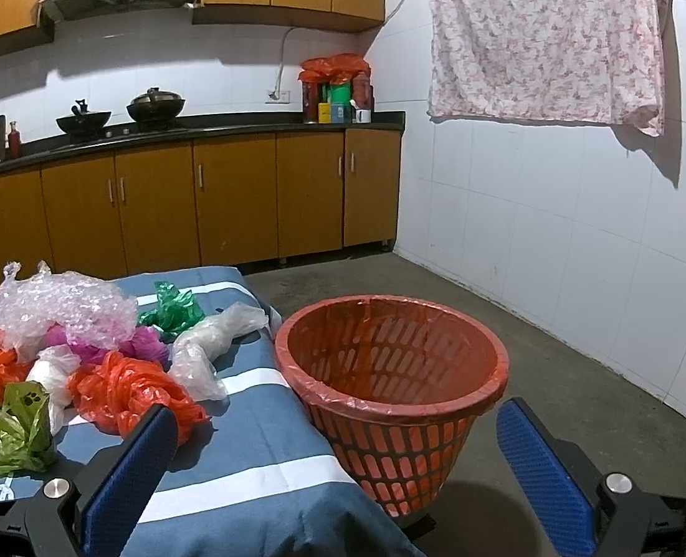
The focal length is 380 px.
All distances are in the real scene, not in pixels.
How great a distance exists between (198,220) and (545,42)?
172.4 centimetres

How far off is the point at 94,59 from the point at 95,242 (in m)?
1.14

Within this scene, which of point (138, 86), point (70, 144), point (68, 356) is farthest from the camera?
point (138, 86)

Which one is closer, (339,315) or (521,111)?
(339,315)

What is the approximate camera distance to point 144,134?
1.55 m

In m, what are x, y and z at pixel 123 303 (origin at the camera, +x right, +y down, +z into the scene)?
(-0.211, 0.022, 0.327)

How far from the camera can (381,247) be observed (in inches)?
93.71

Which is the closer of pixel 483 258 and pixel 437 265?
pixel 483 258

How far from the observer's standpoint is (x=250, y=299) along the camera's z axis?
567 millimetres

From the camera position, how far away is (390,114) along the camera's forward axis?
2138 mm

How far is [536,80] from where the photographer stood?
1.24 m

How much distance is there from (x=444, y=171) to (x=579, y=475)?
1.93 meters

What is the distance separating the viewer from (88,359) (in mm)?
320

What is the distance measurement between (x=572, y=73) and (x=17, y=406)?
163.8 centimetres

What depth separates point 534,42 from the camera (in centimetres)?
118.9

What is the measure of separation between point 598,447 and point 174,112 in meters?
2.24

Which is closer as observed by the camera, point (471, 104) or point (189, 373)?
point (189, 373)

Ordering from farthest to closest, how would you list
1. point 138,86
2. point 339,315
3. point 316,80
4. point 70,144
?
point 316,80 → point 138,86 → point 70,144 → point 339,315

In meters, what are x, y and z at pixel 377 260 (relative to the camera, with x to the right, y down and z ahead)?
(0.200, -0.102, 2.200)

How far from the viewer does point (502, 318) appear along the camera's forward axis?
1566 mm

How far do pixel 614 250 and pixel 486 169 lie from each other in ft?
2.29

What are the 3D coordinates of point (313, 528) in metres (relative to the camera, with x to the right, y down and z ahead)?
(-0.020, 0.171, 0.223)

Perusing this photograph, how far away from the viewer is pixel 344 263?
2.14m
